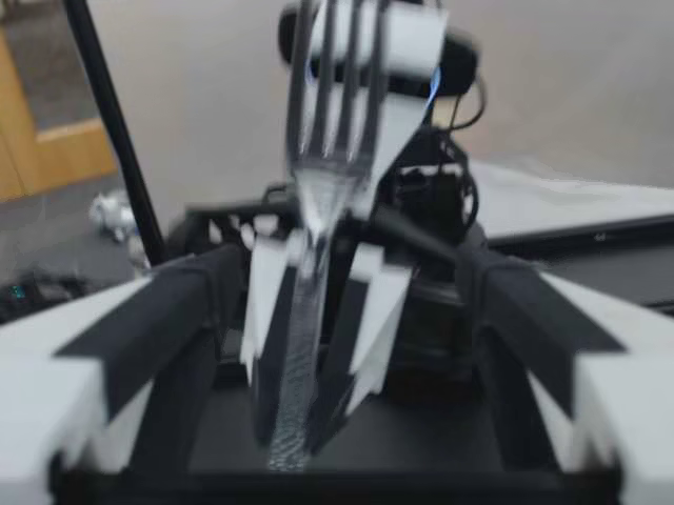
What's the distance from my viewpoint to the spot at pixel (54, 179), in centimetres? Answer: 354.8 centimetres
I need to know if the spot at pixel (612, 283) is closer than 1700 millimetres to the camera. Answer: Yes
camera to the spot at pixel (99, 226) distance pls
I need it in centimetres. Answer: 291.6 centimetres
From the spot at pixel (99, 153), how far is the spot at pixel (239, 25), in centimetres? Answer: 314.3 centimetres
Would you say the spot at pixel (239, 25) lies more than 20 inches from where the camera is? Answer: Yes
